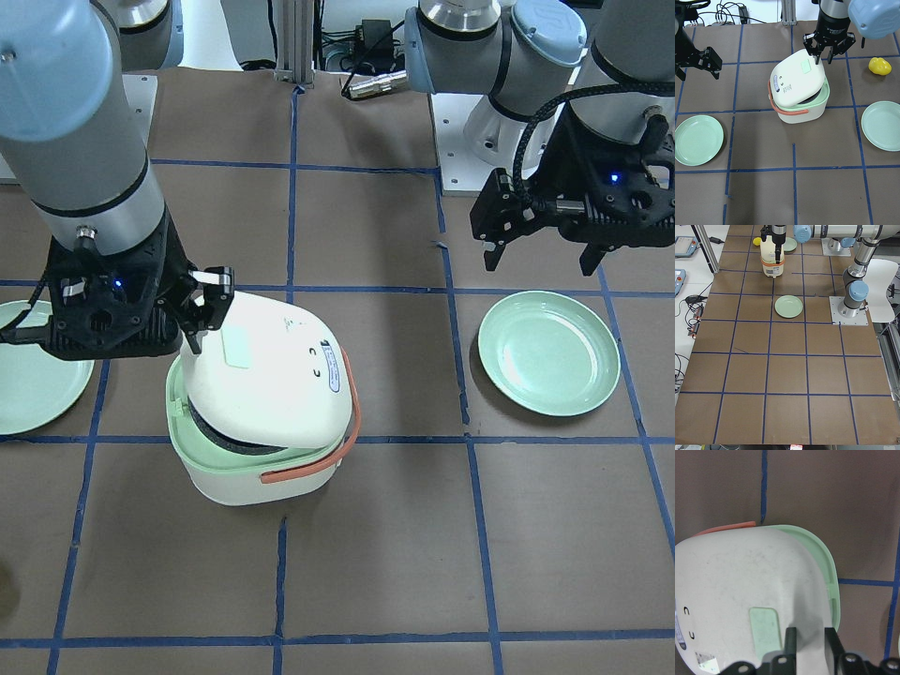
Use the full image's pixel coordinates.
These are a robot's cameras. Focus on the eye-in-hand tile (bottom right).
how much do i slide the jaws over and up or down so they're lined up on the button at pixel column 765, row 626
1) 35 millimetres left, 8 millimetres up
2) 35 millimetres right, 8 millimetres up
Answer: 1)
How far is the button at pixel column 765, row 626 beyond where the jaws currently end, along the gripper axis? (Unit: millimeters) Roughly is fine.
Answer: 13 millimetres
